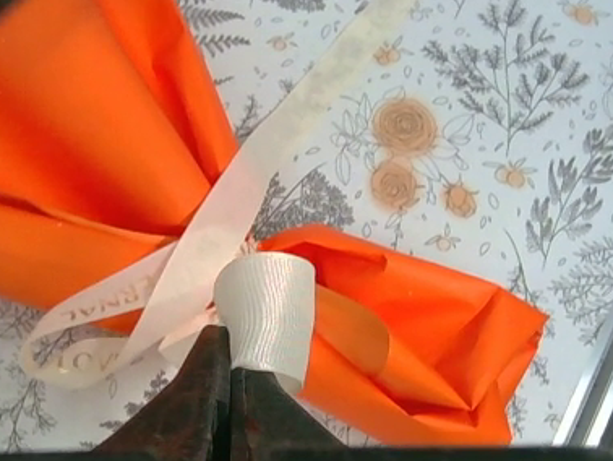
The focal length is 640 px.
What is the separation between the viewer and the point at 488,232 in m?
0.376

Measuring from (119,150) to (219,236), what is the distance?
6.3cm

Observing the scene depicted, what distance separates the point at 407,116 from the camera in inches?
15.72

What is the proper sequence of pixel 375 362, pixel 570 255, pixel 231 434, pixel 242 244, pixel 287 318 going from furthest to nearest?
pixel 570 255 → pixel 242 244 → pixel 375 362 → pixel 287 318 → pixel 231 434

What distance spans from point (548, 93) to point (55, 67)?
298 millimetres

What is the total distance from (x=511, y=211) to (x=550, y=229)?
0.079 feet

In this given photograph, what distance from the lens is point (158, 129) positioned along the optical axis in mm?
300

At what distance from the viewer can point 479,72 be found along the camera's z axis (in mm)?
420

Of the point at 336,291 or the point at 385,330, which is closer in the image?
the point at 385,330

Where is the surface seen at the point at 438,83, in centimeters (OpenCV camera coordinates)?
(8.1, -9.1, 41.2)

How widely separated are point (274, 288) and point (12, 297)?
0.664 ft

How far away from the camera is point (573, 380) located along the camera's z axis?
35.0 centimetres

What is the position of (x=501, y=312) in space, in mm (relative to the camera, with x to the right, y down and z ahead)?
(85, 36, 289)

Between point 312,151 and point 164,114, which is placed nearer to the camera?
point 164,114

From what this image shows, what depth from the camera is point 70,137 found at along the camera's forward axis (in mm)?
288

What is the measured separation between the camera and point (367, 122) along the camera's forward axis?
1.288 ft

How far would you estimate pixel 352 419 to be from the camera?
0.901ft

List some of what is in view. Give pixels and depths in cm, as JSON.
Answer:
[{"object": "orange paper", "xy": [38, 117], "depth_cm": 28.9}, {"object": "ribbon", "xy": [273, 304], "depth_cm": 12.2}]
